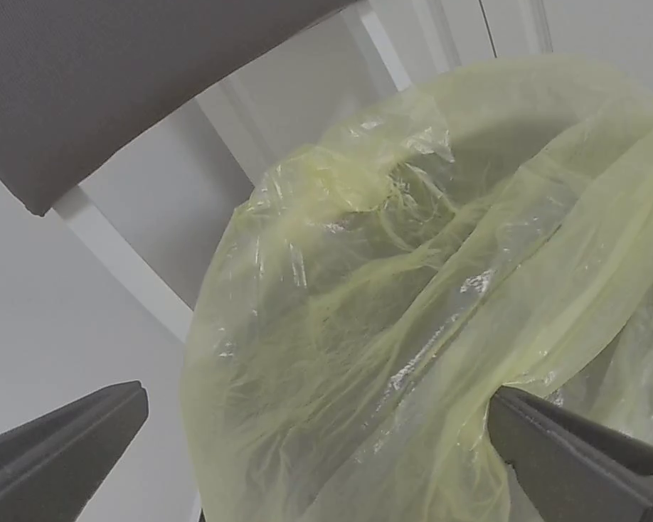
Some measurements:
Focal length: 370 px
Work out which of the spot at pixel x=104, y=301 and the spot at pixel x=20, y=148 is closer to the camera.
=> The spot at pixel x=20, y=148.
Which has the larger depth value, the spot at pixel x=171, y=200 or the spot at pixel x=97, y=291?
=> The spot at pixel x=171, y=200.
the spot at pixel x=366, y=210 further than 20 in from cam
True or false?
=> False.
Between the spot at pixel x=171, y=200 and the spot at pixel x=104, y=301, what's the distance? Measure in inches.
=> ~10 in.
